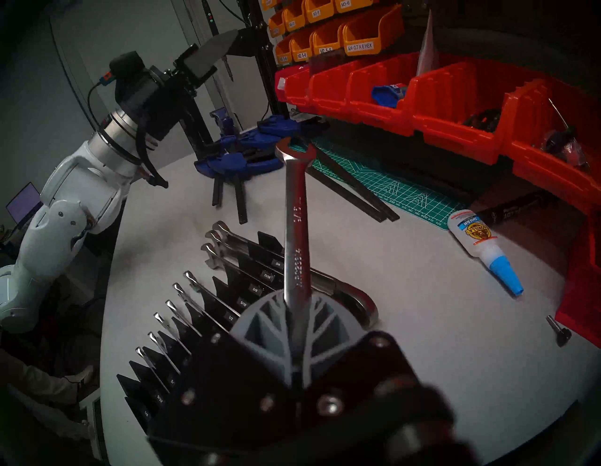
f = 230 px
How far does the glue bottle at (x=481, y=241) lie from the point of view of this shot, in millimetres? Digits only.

205

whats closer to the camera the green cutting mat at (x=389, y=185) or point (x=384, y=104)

point (x=384, y=104)

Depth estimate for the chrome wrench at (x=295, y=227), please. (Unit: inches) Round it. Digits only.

5

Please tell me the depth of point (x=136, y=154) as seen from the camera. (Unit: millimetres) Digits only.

269

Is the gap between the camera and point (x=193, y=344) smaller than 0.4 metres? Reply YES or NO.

YES

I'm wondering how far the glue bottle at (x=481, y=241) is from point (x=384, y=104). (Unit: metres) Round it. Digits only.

0.21

